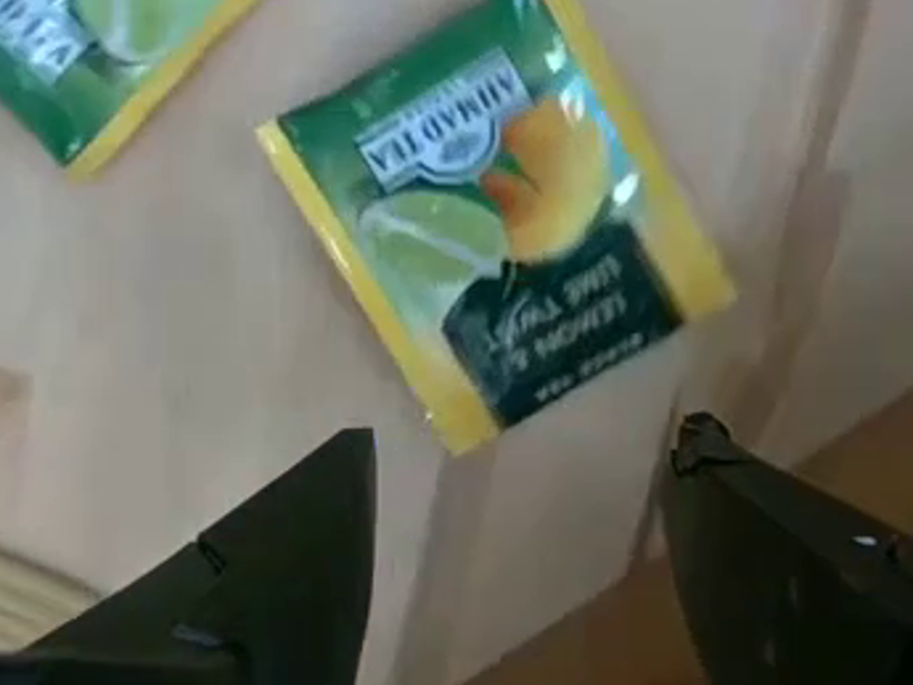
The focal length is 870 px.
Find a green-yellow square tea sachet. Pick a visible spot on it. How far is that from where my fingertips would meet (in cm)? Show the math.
Where the fingertips would meet: at (536, 476), depth ≈ 10.9 cm
Green-yellow square tea sachet: at (472, 170), depth ≈ 16.4 cm
Ahead = object depth - fingertip depth = 16.4 - 10.9 = 5.5 cm
Right of the fingertips ≈ -0.7 cm
Down from the fingertips ≈ -4.9 cm
Straight-line distance = √(ahead² + right² + down²) = √(5.5² + (-0.7)² + (-4.9)²) = 7.4 cm
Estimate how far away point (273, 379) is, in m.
0.179
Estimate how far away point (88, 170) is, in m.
0.169
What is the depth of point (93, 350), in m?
0.178
